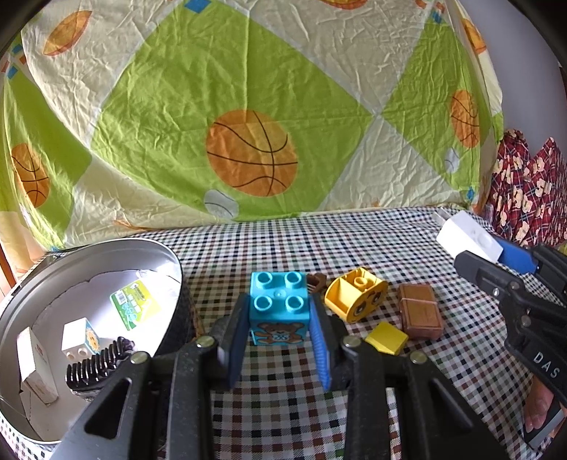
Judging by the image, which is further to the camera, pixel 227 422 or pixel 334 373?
pixel 227 422

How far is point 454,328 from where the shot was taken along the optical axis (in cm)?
17.1

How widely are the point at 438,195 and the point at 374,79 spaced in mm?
318

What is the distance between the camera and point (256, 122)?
0.333 meters

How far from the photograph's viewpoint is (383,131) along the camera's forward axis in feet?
1.253

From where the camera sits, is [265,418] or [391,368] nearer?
[391,368]

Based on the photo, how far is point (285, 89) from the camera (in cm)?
31.6

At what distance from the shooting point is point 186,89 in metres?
0.279

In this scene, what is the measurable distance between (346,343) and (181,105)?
375 millimetres

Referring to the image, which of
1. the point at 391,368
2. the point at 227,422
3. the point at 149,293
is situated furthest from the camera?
the point at 149,293

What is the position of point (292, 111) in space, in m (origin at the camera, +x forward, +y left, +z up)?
(0.336, -0.015, 0.199)

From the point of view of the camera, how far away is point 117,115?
0.261 m

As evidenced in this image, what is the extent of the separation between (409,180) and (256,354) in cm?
46.3

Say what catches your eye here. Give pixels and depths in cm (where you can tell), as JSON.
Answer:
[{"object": "black comb", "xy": [99, 366]}, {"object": "blue toy brick", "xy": [278, 304], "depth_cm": 10.8}, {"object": "brown box", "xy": [419, 311], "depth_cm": 18.1}, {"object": "round metal tin", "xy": [102, 249], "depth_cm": 23.1}, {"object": "yellow curved brick", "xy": [354, 293], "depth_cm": 18.4}]

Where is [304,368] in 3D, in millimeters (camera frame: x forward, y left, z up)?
(157, -18, -113)

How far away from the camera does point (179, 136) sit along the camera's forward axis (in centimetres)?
31.4

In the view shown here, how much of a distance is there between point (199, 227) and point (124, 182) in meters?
0.177

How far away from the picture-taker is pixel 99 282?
22.7 centimetres
